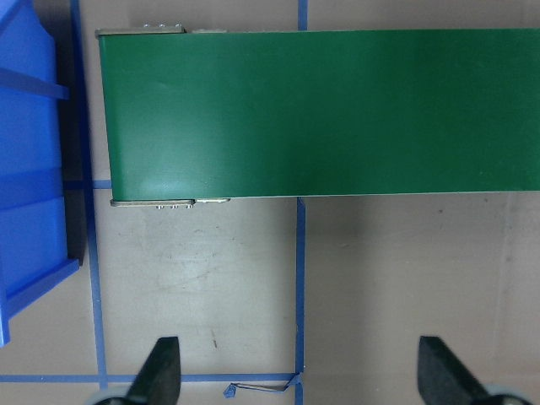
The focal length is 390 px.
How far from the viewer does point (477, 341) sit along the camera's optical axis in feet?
1.56

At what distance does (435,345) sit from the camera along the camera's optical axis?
0.14 meters

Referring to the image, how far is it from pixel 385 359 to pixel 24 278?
40.4 centimetres

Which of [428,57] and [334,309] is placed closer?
[428,57]

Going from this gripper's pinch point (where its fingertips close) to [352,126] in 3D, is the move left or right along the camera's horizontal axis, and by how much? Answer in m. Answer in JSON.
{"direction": "right", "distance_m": 0.062}

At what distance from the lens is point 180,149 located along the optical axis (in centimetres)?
36.5

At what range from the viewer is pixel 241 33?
0.35 meters

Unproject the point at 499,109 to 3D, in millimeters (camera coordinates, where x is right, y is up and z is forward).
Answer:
(213, 89, 365)

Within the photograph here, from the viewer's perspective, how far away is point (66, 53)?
0.42 meters

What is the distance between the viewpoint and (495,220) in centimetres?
45.3

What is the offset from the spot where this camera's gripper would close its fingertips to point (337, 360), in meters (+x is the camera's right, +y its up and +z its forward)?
(0.067, -0.134, 0.317)

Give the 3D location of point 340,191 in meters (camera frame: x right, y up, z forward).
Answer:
(0.065, 0.012, 0.373)

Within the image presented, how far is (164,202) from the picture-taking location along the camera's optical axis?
0.37 m

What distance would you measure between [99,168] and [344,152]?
0.27m

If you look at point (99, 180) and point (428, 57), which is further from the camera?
point (99, 180)

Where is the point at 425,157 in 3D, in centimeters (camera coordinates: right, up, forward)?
(14.5, 4.4, 37.0)

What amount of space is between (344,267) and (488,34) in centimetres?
27.5

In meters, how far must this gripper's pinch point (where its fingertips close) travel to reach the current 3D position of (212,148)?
0.24

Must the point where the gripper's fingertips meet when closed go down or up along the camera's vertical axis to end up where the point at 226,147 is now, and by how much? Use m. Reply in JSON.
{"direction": "up", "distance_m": 0.111}

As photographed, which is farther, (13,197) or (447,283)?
(447,283)

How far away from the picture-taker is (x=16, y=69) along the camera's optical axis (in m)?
0.34

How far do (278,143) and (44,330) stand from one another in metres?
0.36

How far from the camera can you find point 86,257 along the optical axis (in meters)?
0.45

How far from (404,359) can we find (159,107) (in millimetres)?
402

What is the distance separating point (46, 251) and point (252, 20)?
32.2 cm

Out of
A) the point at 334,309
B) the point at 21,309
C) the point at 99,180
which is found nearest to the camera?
the point at 21,309

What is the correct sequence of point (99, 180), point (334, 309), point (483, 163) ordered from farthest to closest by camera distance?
point (334, 309)
point (99, 180)
point (483, 163)
